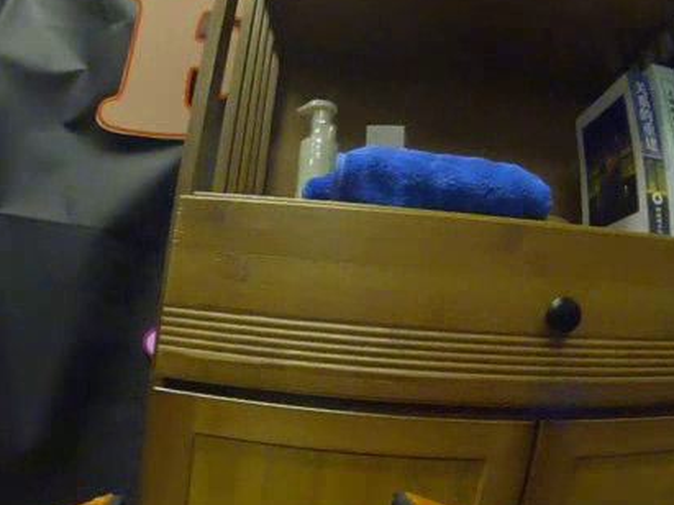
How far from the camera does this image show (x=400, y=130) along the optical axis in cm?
63.5

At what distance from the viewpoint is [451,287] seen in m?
0.326

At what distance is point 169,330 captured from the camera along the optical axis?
32.4cm

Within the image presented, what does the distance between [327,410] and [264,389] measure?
0.140 feet

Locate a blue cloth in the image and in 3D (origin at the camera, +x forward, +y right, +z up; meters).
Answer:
(433,182), at (0.379, 0.072, 0.058)

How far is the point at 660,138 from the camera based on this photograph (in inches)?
18.92

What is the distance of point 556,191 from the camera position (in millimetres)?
706

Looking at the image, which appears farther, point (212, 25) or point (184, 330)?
point (212, 25)

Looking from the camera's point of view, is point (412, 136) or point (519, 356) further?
point (412, 136)

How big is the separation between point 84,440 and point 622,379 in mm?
666

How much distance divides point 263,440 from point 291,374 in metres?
0.054

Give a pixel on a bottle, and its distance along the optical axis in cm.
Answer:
(318, 141), 58.8 cm

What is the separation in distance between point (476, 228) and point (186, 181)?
0.213 m

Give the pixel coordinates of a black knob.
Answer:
(561, 315)

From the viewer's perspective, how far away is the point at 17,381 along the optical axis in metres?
0.577

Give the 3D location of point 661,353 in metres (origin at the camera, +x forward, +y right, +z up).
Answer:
(0.323, 0.239, -0.080)

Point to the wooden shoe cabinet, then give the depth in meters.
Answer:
(458, 300), 0.325 meters

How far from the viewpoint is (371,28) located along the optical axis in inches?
27.16

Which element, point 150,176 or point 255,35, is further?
point 150,176

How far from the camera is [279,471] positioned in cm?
31.7

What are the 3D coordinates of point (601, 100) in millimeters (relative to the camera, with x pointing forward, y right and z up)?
(587, 344, 216)
